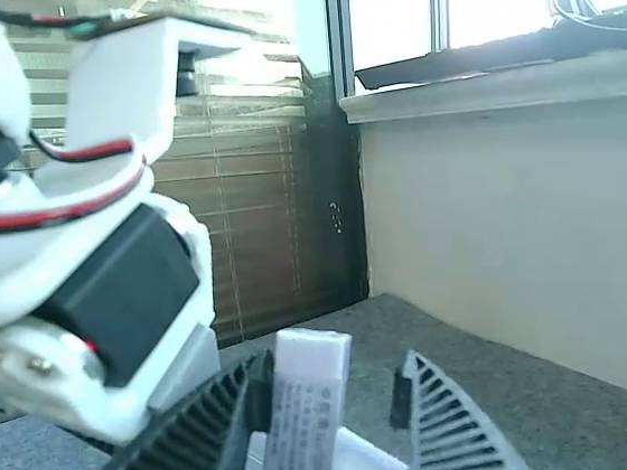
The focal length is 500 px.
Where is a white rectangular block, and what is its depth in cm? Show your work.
Position in the image: (300, 448)
Edges: (269, 431), (335, 438)
Span in the image = sqrt((335 - 269)**2 + (438 - 431)**2) = 66 px
True span ~ 1.5 cm
Distance = focal length * true span / span in the image = 500 * 1.5 / 66 = 11.4 cm
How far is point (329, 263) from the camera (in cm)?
71.6
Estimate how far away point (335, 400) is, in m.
0.116
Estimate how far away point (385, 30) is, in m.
0.674
